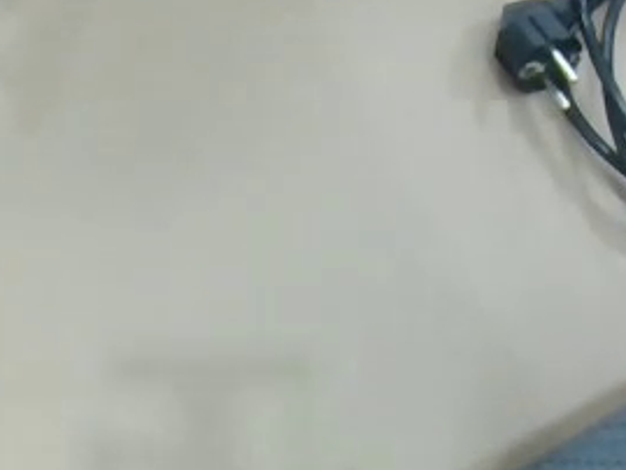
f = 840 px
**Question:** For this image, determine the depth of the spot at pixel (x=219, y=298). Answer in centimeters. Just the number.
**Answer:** 34.6

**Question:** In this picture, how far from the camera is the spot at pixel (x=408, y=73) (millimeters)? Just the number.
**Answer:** 383

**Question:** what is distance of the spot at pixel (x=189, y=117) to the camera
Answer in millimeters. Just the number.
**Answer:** 361

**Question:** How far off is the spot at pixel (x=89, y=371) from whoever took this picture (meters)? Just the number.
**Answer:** 0.331

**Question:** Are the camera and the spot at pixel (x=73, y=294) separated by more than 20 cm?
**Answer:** yes

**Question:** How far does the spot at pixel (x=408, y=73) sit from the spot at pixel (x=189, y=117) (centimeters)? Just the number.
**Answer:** 10.1

